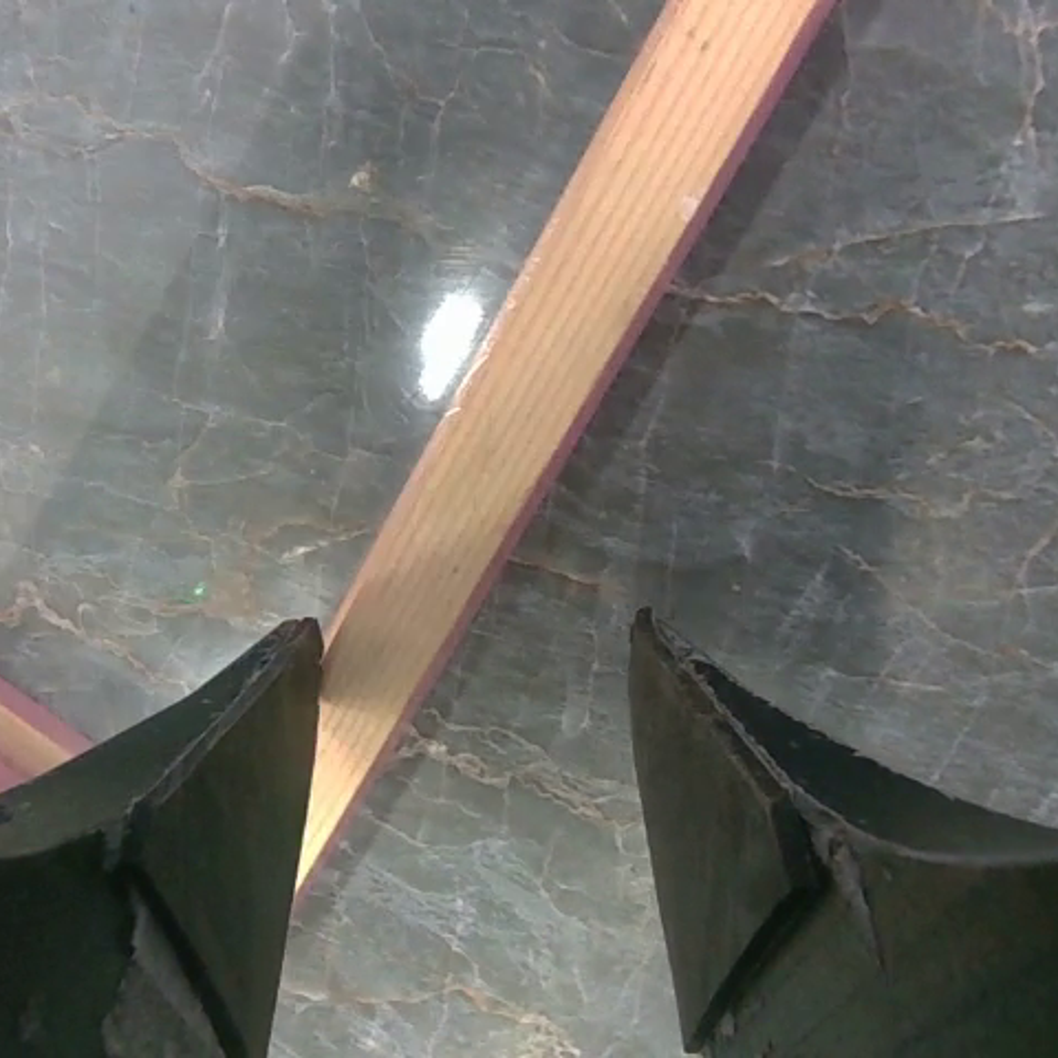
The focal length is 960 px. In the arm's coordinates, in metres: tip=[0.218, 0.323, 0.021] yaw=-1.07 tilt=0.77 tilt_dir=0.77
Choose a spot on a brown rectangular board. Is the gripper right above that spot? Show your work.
Brown rectangular board: at (726, 45)
Going straight down, the gripper lands at: (495, 619)
Gap right in the image ≈ 0.035 m
Gap up in the image ≈ 0.086 m
Image right, in the arm's axes = (cos(yaw), sin(yaw)) = (cos(-1.07), sin(-1.07)) = (0.480, -0.877)
Image up, in the arm's axes = (-sin(yaw), cos(yaw)) = (0.877, 0.480)
Move = gap right × image right + gap up × image up = 0.035 × (0.480, -0.877) + 0.086 × (0.877, 0.480) = (0.092, 0.011) m
Target = tip + move = (0.218, 0.323) + (0.092, 0.011) = (0.310, 0.334) m
Length of the move = √(0.092² + 0.011²) = 0.093 m
Lined up (within 0.02 m)? 0.093 ≥ 0.02, so no
